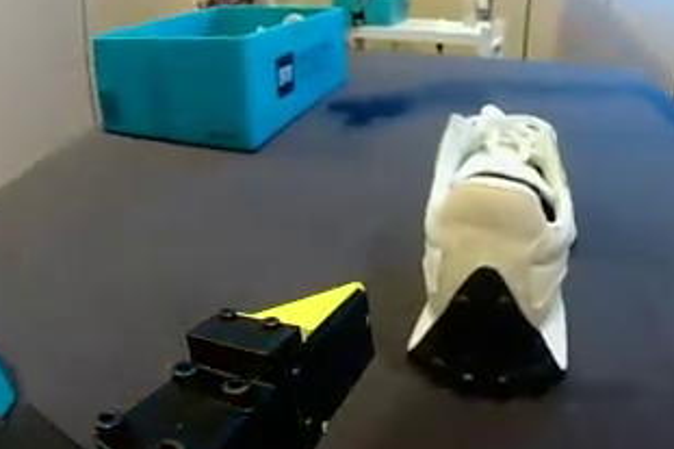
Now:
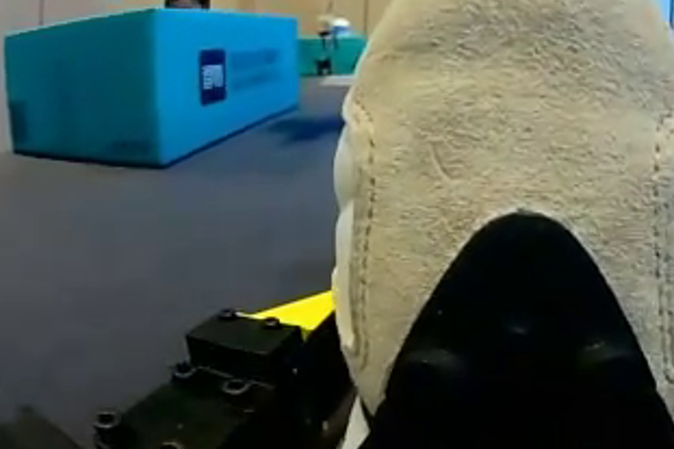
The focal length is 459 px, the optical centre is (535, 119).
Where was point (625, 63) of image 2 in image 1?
[519, 221]
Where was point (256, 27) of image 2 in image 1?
[315, 26]
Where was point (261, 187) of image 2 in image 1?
[336, 173]
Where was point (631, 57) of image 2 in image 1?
[521, 219]
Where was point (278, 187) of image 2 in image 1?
[349, 173]
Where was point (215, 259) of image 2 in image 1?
[322, 231]
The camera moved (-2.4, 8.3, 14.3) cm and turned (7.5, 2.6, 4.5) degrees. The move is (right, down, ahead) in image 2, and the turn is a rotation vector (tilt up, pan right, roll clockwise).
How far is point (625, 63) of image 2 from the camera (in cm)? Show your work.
Match in image 1: (519, 221)
Lens distortion: small
Corrected for the turn = (519, 221) rotated by (-7.5, -2.6, -4.5) degrees = (508, 288)
Parallax in y = 288 - 63 = 225 px
Pixels from centre = 288 - 119 = 169 px
Depth = (focal length * move down - pixels from centre * move ahead) / parallax = (459 * 8.3 - 169 * 14.3) / 225 = (3809.7 - 2416.7) / 225 = 1393 / 225 = 6.2 cm
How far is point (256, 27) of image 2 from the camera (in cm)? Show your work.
Match in image 1: (315, 26)
Lens distortion: too large to triangulate
Depth by eye ≈ 49.6 cm
